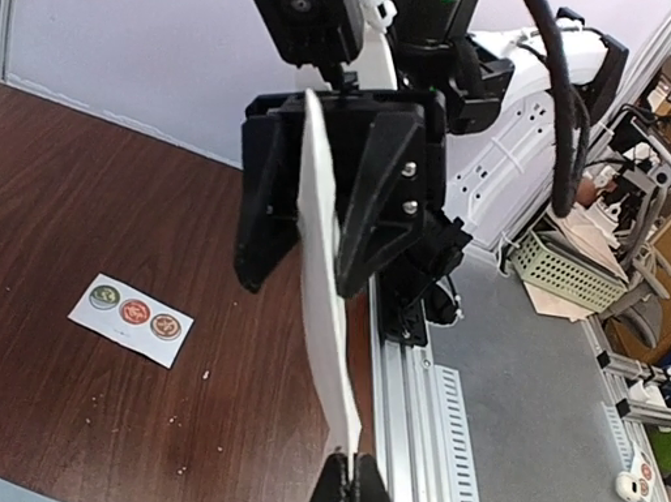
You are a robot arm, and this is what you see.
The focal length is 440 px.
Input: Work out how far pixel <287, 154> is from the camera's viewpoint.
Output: about 19.5 centimeters
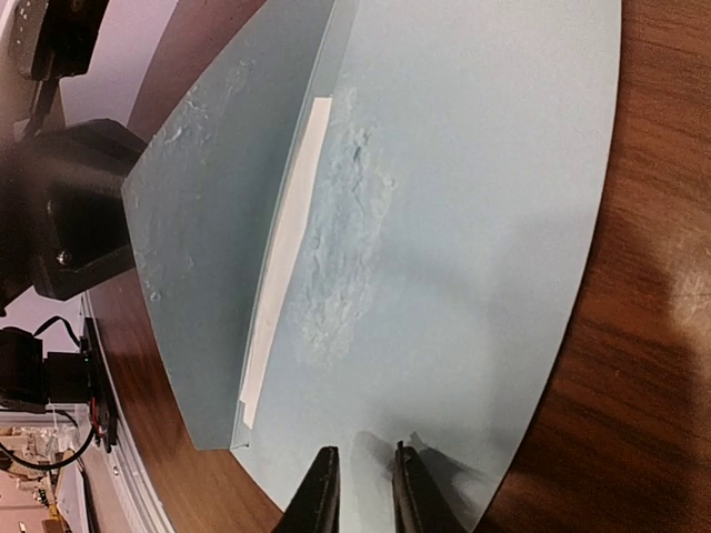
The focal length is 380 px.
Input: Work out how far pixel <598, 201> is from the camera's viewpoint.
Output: about 7.2 centimeters
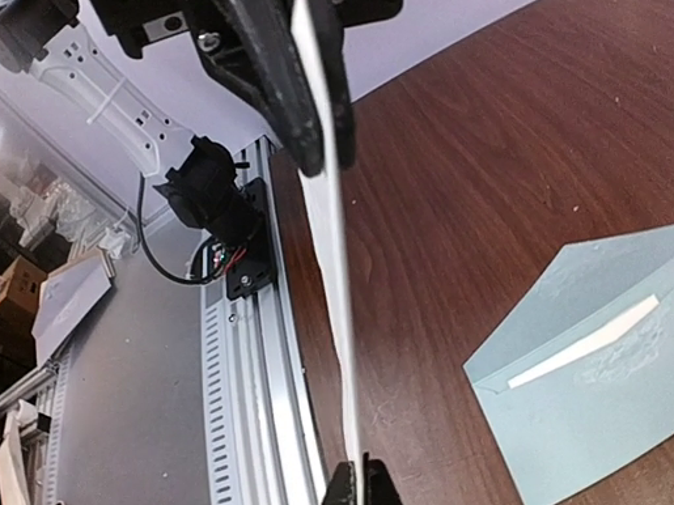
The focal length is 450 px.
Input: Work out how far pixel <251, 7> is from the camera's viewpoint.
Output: about 7.4 centimeters
